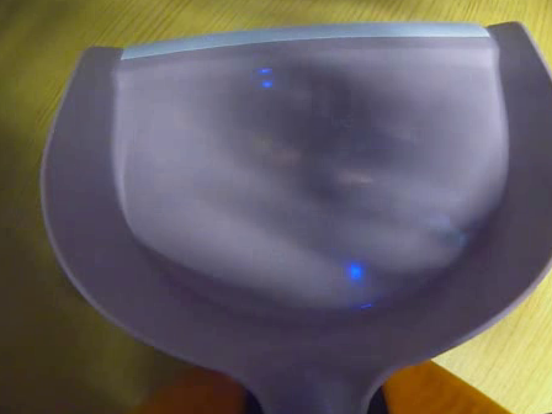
The estimated depth of the spot at (x=226, y=251) from the camera is 150 mm.
The estimated depth of the spot at (x=383, y=213) from the camera is 142 mm.
The estimated depth of the spot at (x=407, y=226) from the camera is 140 mm.
The estimated depth of the dustpan @ (x=313, y=171) from the camera is 148 mm.
